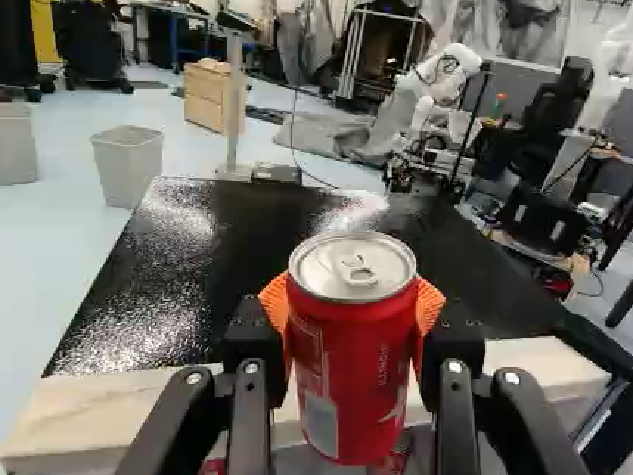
The range from the camera to the fridge at (201,260) is 0.4 m.
In terms of distance to the camera, between the surface at (226,151) and the surface at (84,160) the larger belongs to the surface at (226,151).
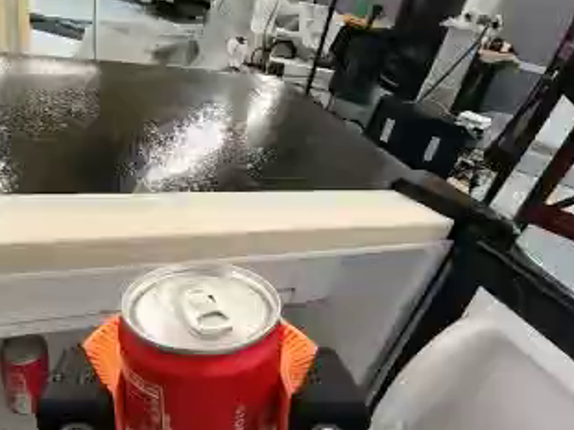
The range from the camera to the surface at (163,87) is 0.5 m.
In terms of distance to the camera, between the surface at (357,238) and the surface at (538,141) the larger belongs to the surface at (538,141).
